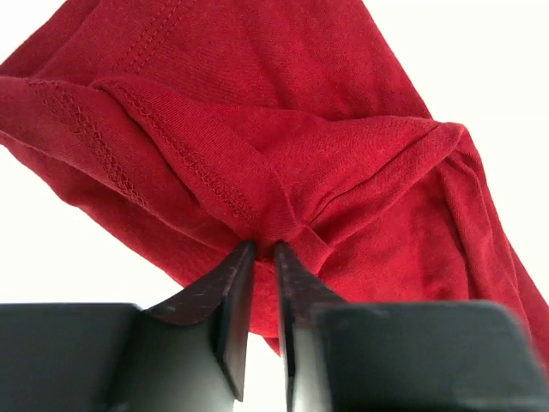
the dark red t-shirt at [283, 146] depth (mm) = 144
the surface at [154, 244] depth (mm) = 150
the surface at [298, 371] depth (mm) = 56
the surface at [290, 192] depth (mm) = 146
